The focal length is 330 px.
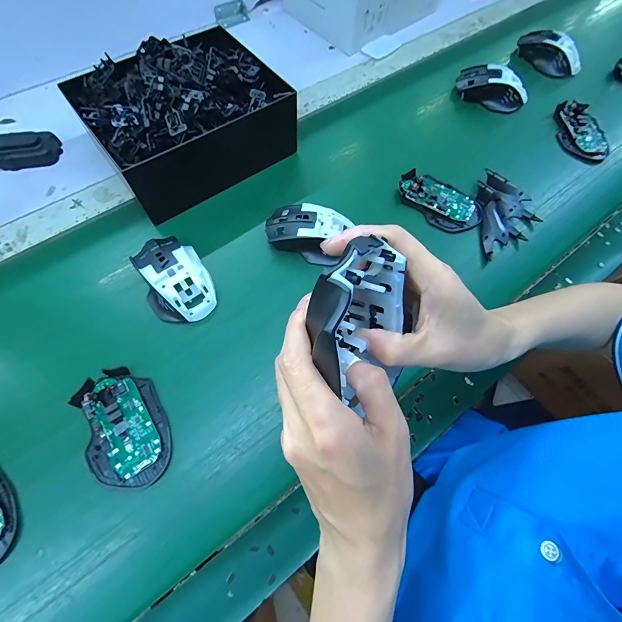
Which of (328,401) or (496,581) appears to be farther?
(496,581)

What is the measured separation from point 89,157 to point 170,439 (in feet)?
1.321

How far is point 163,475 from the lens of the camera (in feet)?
1.001

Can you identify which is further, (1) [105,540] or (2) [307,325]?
(1) [105,540]

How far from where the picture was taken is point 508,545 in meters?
0.205

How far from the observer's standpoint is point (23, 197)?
0.431 m

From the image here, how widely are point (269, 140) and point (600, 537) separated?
492 mm

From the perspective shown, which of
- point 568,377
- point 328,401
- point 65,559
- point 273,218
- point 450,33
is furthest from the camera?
point 450,33

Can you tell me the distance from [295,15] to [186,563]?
0.851 m

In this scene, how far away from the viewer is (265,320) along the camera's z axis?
391 mm

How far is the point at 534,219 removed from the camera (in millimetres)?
440

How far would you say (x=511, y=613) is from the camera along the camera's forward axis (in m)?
0.175

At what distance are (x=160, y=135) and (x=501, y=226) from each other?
1.399ft

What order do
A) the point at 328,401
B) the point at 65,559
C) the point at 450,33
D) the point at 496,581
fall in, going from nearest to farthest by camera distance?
the point at 328,401, the point at 496,581, the point at 65,559, the point at 450,33

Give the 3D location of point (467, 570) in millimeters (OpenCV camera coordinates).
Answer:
(97, 162, 206)

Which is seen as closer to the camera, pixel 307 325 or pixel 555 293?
pixel 307 325

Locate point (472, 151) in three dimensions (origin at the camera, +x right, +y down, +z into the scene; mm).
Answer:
(267, -264, 547)

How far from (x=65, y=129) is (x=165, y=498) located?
52.5 centimetres

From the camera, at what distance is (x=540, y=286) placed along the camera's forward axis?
15.89 inches

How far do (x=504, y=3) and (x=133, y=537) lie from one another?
3.407ft

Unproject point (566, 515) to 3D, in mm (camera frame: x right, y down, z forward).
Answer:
(155, 124, 201)

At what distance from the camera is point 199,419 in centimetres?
33.6

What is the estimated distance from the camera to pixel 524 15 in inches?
25.70
